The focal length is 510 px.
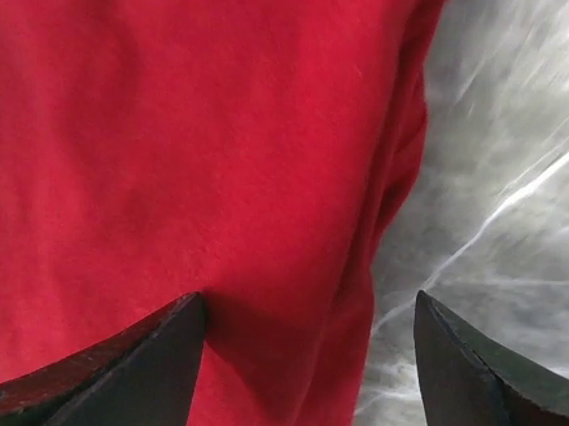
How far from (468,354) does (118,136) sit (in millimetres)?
119

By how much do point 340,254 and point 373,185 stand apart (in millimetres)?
20

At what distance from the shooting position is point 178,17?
0.464ft

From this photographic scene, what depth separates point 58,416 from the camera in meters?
0.072

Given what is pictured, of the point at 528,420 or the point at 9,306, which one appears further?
the point at 9,306

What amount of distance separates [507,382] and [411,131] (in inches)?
2.88

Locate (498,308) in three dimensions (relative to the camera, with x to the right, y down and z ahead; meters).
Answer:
(0.063, 0.028, 0.145)

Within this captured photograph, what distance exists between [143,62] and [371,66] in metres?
0.070

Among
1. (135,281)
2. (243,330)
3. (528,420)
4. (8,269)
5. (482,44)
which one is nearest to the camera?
(528,420)

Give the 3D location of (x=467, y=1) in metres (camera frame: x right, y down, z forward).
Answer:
(0.046, -0.053, 0.126)

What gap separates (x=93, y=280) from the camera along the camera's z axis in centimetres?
17.6

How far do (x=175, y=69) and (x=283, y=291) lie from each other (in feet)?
0.224

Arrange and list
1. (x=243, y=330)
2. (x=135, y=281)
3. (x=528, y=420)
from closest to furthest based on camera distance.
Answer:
(x=528, y=420) → (x=243, y=330) → (x=135, y=281)

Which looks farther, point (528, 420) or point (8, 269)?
point (8, 269)

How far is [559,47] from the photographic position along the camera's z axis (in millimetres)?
120

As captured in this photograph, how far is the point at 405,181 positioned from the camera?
14.0 centimetres

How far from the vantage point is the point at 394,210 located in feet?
0.467

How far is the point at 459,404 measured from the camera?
0.308 ft

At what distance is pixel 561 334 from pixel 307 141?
91mm

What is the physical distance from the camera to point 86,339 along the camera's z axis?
0.185 meters

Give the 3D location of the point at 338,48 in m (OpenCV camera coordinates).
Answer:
(0.013, -0.038, 0.119)

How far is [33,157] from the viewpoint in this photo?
180 mm

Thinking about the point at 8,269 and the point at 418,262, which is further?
the point at 8,269
